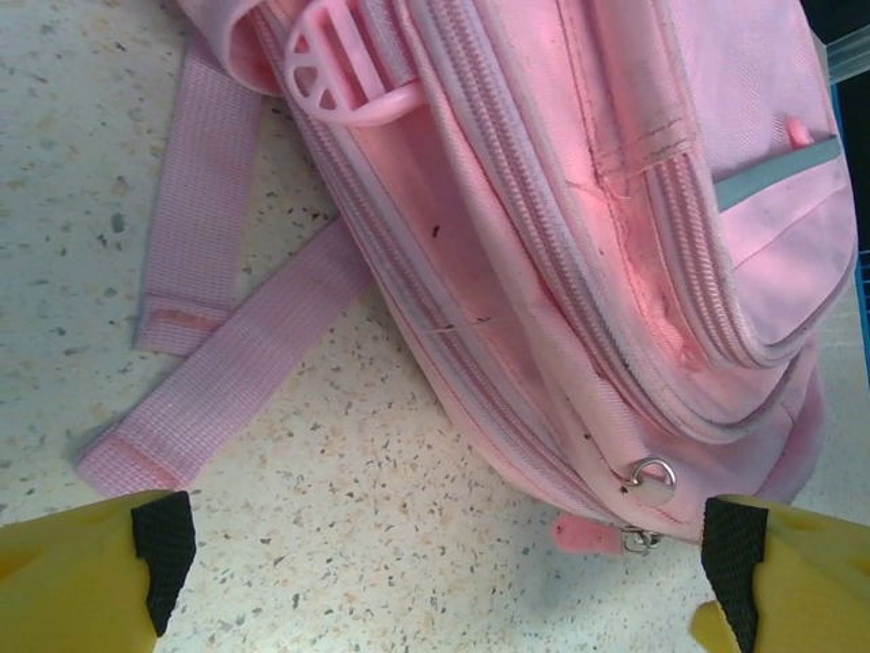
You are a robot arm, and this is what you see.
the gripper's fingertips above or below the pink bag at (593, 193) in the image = below
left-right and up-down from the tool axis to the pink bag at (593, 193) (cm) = 3.9 to the right; 4.0 up
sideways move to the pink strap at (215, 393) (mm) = 68 to the left
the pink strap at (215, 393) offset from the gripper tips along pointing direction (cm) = 6.3
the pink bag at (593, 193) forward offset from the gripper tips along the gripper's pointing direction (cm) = 7.4
